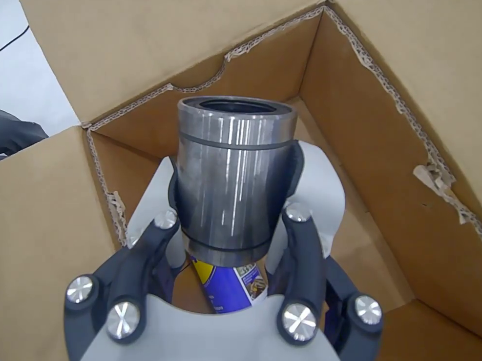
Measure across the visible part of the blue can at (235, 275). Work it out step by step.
Real size: about 6.0 cm
Edge pixels: (203, 289), (257, 267)
Apparent size = sqrt((257 - 203)^2 + (289 - 267)^2) = 58 px
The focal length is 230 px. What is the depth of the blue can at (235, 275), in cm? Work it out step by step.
Distance from the camera = focal length * real size / apparent size = 230 * 6.0 / 58 = 23.8 cm
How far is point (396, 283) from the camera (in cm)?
26.1
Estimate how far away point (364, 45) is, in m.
0.168
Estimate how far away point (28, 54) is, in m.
1.275
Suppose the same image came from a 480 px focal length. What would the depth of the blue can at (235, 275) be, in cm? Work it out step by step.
Distance from the camera = focal length * real size / apparent size = 480 * 6.0 / 58 = 49.7 cm
